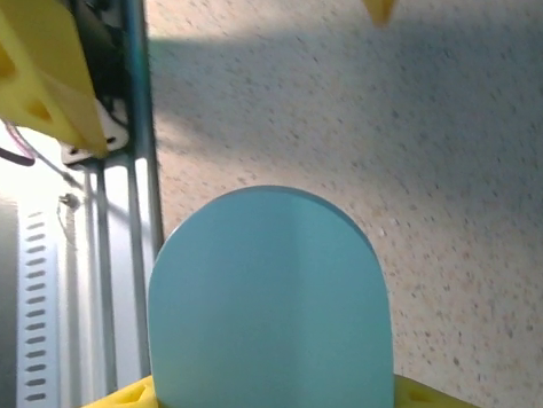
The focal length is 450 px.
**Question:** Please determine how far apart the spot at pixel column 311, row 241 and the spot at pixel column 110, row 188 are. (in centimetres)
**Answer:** About 34.2 cm.

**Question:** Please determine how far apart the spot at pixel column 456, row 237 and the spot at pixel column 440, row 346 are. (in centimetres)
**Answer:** About 7.2 cm.

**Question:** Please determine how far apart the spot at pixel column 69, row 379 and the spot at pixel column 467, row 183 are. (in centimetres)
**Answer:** About 32.6 cm.

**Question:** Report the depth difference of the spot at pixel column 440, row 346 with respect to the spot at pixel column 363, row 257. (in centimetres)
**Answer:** It's 20.8 cm farther away.

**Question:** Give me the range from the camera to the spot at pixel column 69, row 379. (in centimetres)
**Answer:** 33.4 cm, roughly.

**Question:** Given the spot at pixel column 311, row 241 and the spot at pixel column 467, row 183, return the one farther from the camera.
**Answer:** The spot at pixel column 467, row 183 lies farther out.

